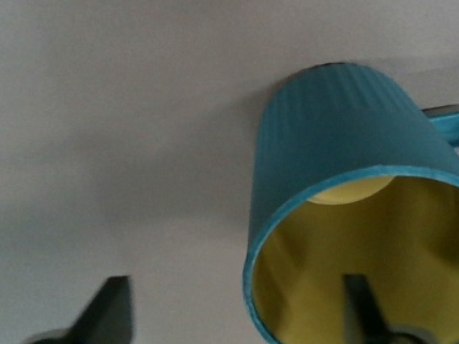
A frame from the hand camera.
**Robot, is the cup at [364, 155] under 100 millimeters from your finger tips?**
Yes

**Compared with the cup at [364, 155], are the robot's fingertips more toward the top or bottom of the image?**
Bottom

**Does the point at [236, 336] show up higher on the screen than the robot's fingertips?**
No

